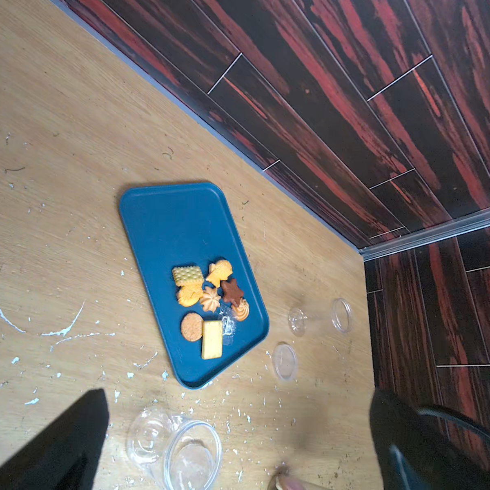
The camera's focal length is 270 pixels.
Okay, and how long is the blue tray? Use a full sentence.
At full length, the blue tray measures close to 12.3 in.

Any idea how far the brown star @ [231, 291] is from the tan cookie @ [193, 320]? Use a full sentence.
The real-world distance between the brown star @ [231, 291] and the tan cookie @ [193, 320] is approximately 3.5 in.

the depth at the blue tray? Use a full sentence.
Looking through the camera, the blue tray is about 19.1 in away.

